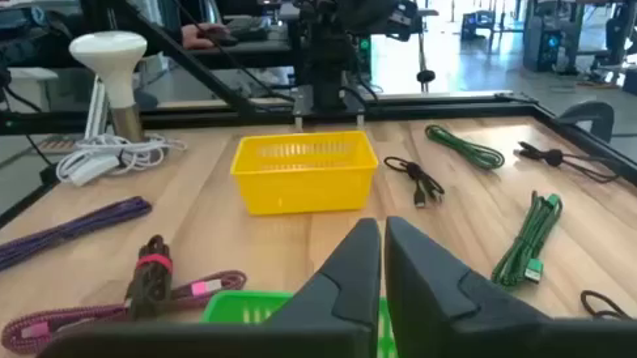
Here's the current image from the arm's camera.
<question>depth from camera for the surface at column 215, row 247
Use inches. Just the number.</question>
<answer>16.5</answer>
<question>depth from camera for the surface at column 190, row 305
Use inches. Just the number.</question>
<answer>13.4</answer>
<question>depth from camera for the surface at column 32, row 220
Use inches. Just the number.</question>
<answer>19.2</answer>
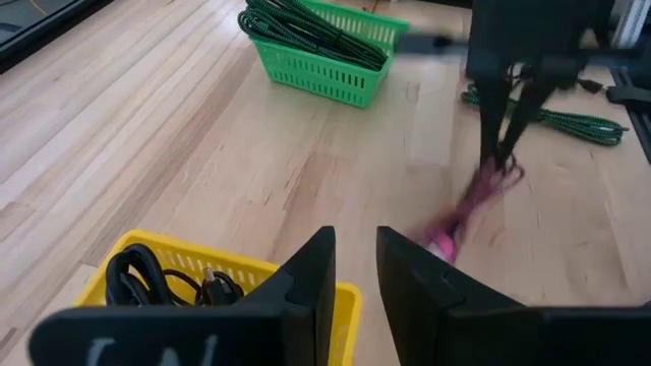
<question>depth from camera for the surface at column 524, row 332
Use inches. Just the number.</question>
<answer>1.5</answer>
<question>depth from camera for the surface at column 180, row 275
Use inches. Just the number.</question>
<answer>8.2</answer>
<question>depth from camera for the surface at column 297, row 81
Use inches. Just the number.</question>
<answer>14.7</answer>
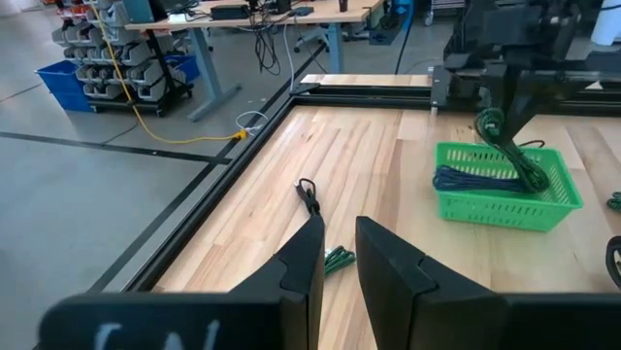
<question>depth from camera for the surface at column 179, row 26
Use inches. Just the number.</question>
<answer>82.7</answer>
<question>depth from camera for the surface at column 454, row 211
Use inches. Just the number.</question>
<answer>15.7</answer>
<question>depth from camera for the surface at column 114, row 50
Use inches. Just the number.</question>
<answer>100.6</answer>
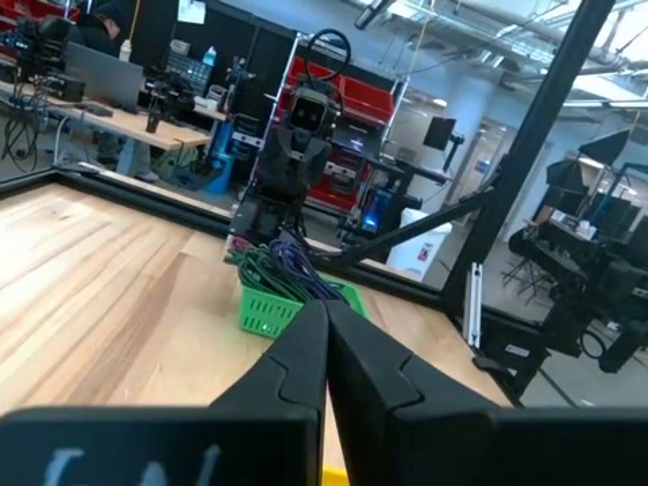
<question>depth from camera for the surface at column 531, row 53
Use inches. Just the number.</question>
<answer>186.8</answer>
<question>depth from camera for the surface at column 336, row 273
Use inches. Just the number.</question>
<answer>31.0</answer>
<question>depth from camera for the surface at column 7, row 72
Use inches. Just the number.</question>
<answer>68.4</answer>
